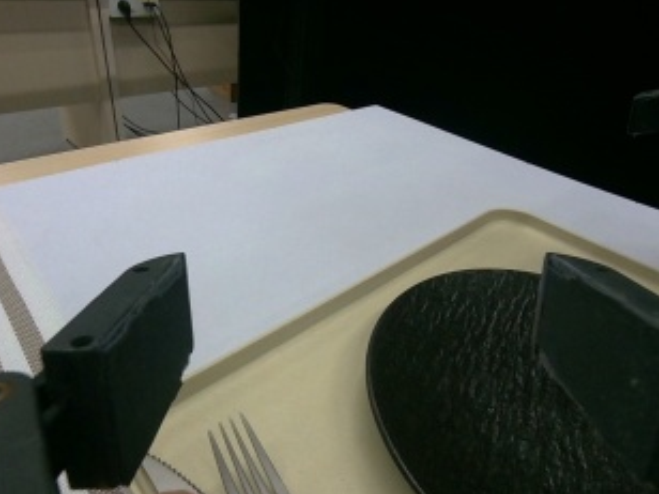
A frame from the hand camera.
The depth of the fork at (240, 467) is 8.4 inches.
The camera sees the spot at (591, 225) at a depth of 17.9 inches.
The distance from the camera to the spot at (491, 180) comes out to 20.9 inches.
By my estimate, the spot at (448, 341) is 10.7 inches from the camera.
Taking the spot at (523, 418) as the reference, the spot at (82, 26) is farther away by 45.1 inches.
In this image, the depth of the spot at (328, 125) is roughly 25.1 inches.
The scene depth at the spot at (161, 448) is 8.6 inches.
